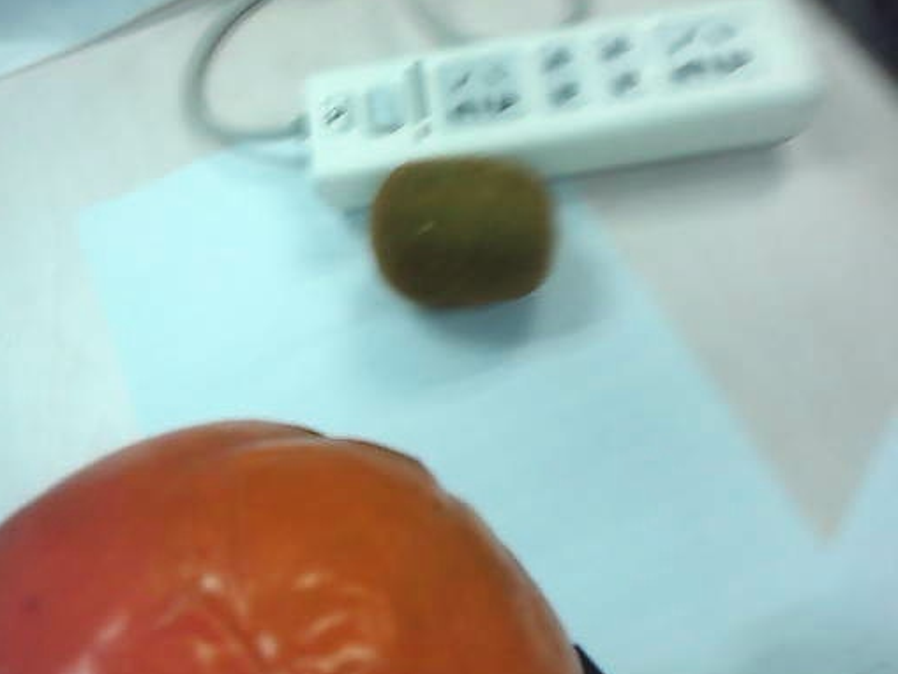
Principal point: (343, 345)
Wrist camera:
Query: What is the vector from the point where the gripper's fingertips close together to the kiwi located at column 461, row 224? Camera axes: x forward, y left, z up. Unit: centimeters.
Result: (19.0, -5.1, 8.0)
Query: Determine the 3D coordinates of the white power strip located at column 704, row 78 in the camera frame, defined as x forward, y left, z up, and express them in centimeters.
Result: (30.9, -13.8, 10.2)
